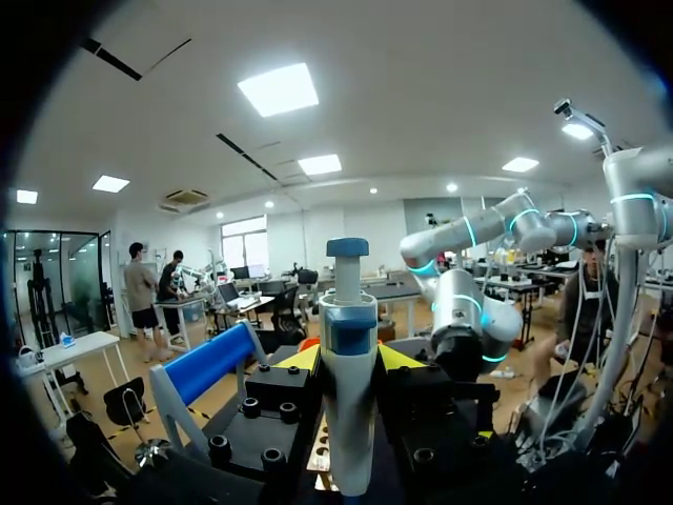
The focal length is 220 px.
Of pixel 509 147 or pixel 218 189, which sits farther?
pixel 218 189

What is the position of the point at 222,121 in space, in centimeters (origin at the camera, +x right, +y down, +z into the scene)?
(-127.6, -145.0, 167.0)

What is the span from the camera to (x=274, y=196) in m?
4.310

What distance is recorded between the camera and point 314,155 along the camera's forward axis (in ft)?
9.643

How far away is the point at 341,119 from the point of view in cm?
210.7

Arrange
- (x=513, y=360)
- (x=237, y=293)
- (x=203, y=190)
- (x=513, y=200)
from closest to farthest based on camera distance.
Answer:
(x=513, y=200)
(x=513, y=360)
(x=237, y=293)
(x=203, y=190)

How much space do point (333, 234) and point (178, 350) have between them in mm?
4173

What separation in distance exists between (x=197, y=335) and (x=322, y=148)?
12.245ft

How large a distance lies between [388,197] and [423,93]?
140.97 inches

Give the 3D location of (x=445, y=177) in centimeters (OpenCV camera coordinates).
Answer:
(195.1, -172.4, 392.8)

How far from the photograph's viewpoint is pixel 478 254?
17.882 ft

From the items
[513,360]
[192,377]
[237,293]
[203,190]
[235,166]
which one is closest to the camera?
[192,377]

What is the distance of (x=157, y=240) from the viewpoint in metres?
3.645

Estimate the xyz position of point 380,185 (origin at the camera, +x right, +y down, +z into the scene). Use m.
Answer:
(0.666, -1.593, 4.352)

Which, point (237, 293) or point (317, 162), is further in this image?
point (317, 162)

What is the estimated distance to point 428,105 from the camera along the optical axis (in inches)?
72.01

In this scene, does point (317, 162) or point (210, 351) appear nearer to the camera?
point (210, 351)

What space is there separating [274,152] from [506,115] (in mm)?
3022

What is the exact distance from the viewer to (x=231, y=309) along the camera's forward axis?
1952 mm

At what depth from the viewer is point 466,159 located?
10.450 ft

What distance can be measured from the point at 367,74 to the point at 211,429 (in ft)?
7.622

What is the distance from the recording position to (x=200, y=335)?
322.8 centimetres

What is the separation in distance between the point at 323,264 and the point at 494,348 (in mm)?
5097
